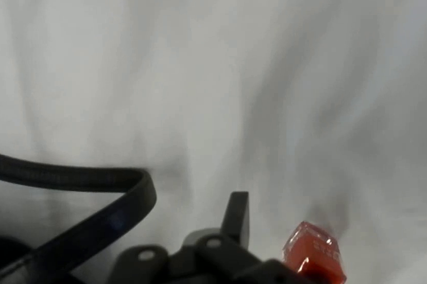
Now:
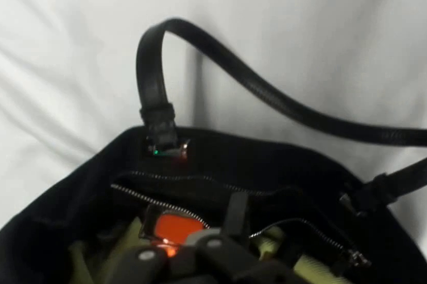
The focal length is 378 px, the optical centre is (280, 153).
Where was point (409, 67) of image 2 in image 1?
[114, 81]
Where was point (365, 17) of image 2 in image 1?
[31, 19]
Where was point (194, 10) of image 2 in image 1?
out of view
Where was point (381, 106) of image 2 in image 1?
[93, 139]
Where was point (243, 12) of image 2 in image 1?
out of view
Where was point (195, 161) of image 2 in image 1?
out of view
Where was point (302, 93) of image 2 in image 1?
out of view
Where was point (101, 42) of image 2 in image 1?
out of view
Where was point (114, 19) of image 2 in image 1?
out of view
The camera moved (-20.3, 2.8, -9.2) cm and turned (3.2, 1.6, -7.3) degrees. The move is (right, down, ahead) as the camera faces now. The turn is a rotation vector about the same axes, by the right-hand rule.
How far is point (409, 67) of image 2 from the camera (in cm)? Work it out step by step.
In image 1: (114, 81)
Lens distortion: small
Corrected for the turn = (114, 81) rotated by (-3.2, -1.6, 7.3) degrees = (112, 81)
Parallax in x = 112 - 409 = -297 px
Pixels from centre = 112 - 280 = -168 px
Depth = (focal length * move right - pixels from centre * move ahead) / parallax = (378 * (-20.3) - (-168) * (-9.2)) / (-297) = (-7673.4 - 1545.6) / (-297) = -9219 / (-297) = 31.0 cm
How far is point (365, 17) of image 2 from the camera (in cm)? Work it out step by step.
In image 1: (31, 19)
Lens distortion: small
Corrected for the turn = (31, 19) rotated by (-3.2, -1.6, 7.3) degrees = (39, 9)
Parallax in x = 39 - 365 = -326 px
Pixels from centre = 39 - 280 = -241 px
Depth = (focal length * move right - pixels from centre * move ahead) / parallax = (378 * (-20.3) - (-241) * (-9.2)) / (-326) = (-7673.4 - 2217.2) / (-326) = -9890.6 / (-326) = 30.3 cm
